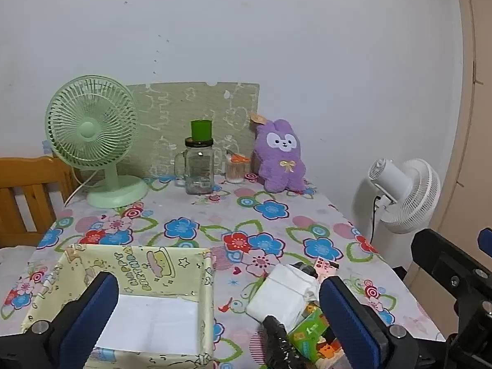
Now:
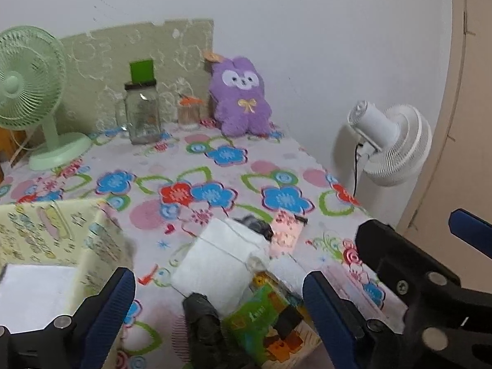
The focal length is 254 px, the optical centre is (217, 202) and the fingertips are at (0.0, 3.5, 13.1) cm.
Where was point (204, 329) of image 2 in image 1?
[281, 338]
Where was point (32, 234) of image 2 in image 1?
[134, 270]
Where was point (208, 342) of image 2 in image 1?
[284, 347]
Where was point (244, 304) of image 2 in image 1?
[302, 323]
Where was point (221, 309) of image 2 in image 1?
[286, 327]
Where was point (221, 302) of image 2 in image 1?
[286, 322]
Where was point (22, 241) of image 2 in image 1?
[121, 275]
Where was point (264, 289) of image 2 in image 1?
[316, 312]
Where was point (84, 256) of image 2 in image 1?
[208, 292]
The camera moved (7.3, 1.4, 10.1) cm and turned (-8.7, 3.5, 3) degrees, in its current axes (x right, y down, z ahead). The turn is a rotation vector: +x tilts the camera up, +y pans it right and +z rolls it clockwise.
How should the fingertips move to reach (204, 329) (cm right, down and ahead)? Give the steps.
Same point in image 1: (281, 338)
Lens distortion: too large to triangulate
Estimated depth ~ 17.0 cm
Right of the camera ~ -1.0 cm
Down from the camera ~ 9.3 cm
From the fingertips = (right, down, depth) - fingertips = (-1.0, 9.3, 17.0) - (0.0, 3.5, 13.1) = (-1.0, 5.8, 3.9) cm
Would the fingertips close on that exact spot? no
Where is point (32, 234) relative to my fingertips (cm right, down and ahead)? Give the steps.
Same point in image 1: (134, 270)
Lens distortion: too large to triangulate
Estimated depth ~ 21.7 cm
Right of the camera ~ -19.7 cm
Down from the camera ~ 3.3 cm
From the fingertips = (right, down, depth) - fingertips = (-19.7, 3.3, 21.7) - (0.0, 3.5, 13.1) = (-19.7, -0.2, 8.6) cm
Would the fingertips close on that exact spot? no
